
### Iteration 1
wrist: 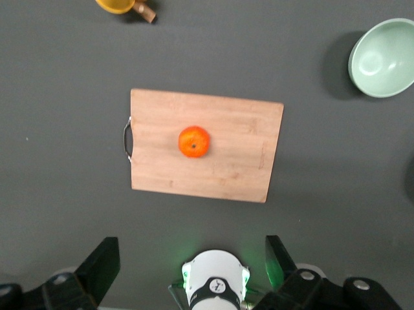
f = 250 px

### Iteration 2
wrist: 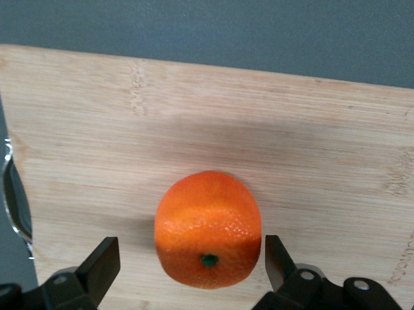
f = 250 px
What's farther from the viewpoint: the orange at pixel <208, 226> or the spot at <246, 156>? spot at <246, 156>
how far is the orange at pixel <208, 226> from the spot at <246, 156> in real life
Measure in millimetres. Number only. 59
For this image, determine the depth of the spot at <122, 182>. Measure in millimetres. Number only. 182
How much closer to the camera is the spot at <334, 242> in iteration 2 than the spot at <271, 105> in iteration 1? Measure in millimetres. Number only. 342
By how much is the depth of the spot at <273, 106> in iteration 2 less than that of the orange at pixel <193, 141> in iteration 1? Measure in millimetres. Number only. 353
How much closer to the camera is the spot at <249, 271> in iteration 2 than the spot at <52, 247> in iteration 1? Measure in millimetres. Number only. 546
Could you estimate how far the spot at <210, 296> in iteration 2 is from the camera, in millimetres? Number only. 218
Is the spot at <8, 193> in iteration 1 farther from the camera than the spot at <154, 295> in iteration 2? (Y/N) Y
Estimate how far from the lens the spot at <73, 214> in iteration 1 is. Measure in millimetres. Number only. 654
